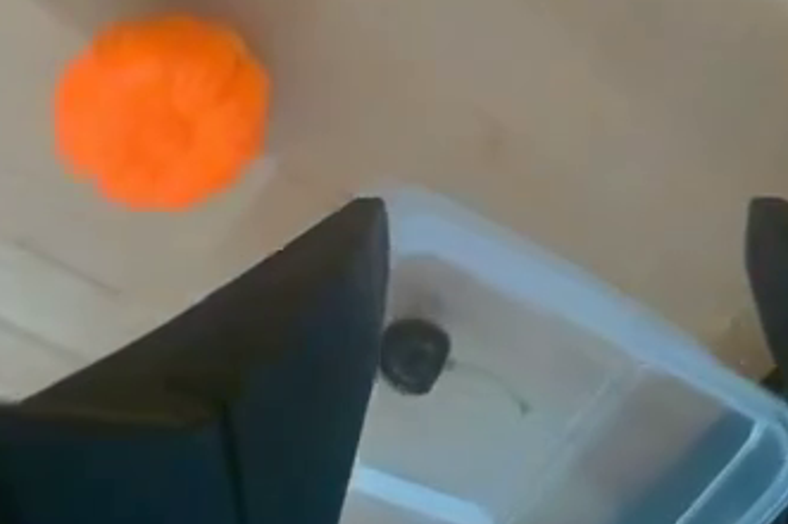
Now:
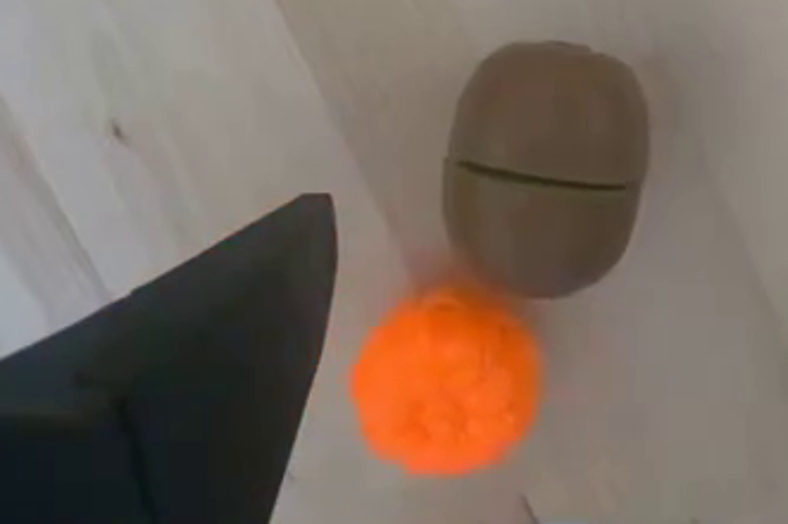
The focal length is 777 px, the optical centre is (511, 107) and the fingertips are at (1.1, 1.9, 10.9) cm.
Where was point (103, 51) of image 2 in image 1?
out of view
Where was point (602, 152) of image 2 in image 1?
out of view
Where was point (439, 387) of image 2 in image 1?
[144, 111]
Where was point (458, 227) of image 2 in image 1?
out of view
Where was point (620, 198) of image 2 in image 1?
out of view
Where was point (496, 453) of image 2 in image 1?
[241, 146]
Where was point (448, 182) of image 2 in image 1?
out of view
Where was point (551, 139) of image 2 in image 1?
out of view
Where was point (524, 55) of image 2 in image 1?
out of view
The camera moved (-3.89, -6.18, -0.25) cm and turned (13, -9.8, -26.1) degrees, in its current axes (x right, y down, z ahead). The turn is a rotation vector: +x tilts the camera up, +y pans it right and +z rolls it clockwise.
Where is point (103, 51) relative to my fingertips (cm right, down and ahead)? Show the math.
Match in image 1: out of view, so can't triangulate
Depth by eye ≈ 23.0 cm
Right of the camera = (x - centre x) · depth / focal length = (103 - 511) · 23.0 / 777 = -12.1 cm
Down from the camera = (y - centre y) · depth / focal length = (51 - 107) · 23.0 / 777 = -1.7 cm
From the fingertips = (right, down, depth) - fingertips = (-12.1, -1.7, 23.0) - (1.1, 1.9, 10.9) = (-13.2, -3.6, 12.1) cm
Would closing now pinch that exact spot? no
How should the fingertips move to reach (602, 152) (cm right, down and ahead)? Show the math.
Match in image 1: out of view, so can't triangulate
Depth by eye ≈ 18.3 cm
Right of the camera = (x - centre x) · depth / focal length = (602 - 511) · 18.3 / 777 = 2.1 cm
Down from the camera = (y - centre y) · depth / focal length = (152 - 107) · 18.3 / 777 = 1.1 cm
From the fingertips = (right, down, depth) - fingertips = (2.1, 1.1, 18.3) - (1.1, 1.9, 10.9) = (1.0, -0.8, 7.4) cm
Would closing now pinch that exact spot? no
